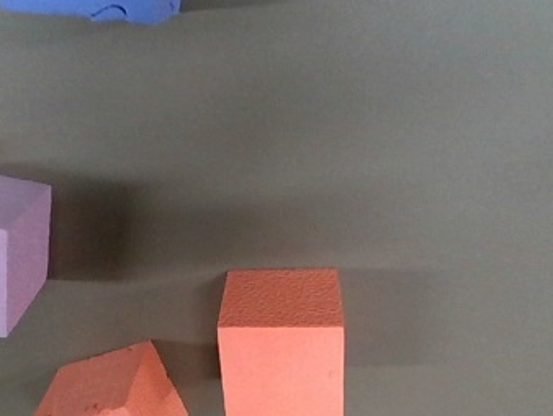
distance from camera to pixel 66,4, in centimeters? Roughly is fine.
24
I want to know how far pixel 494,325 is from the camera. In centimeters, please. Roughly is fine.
36
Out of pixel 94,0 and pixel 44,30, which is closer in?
pixel 94,0
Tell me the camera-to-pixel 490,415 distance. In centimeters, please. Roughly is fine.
38
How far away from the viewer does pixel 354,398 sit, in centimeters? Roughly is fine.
38
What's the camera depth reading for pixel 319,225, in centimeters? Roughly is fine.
34
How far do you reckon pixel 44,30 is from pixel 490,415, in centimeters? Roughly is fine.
33
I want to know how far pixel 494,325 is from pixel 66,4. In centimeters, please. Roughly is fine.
28
